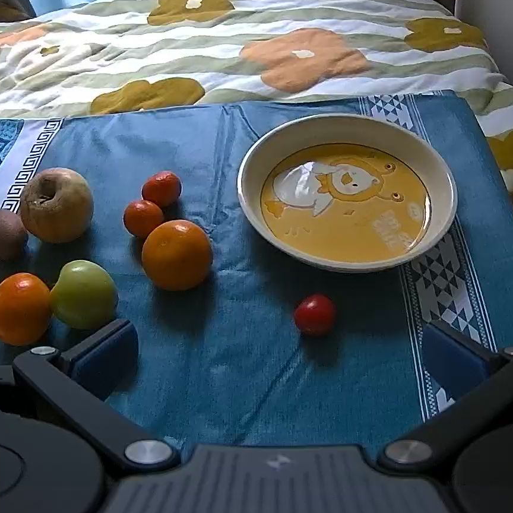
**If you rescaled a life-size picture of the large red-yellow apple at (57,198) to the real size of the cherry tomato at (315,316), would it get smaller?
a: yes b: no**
a: yes

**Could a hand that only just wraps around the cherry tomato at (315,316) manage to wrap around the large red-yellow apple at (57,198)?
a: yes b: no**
b: no

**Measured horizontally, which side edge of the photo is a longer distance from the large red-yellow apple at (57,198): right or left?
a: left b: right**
b: right

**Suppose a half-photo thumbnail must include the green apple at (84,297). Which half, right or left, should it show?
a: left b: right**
a: left

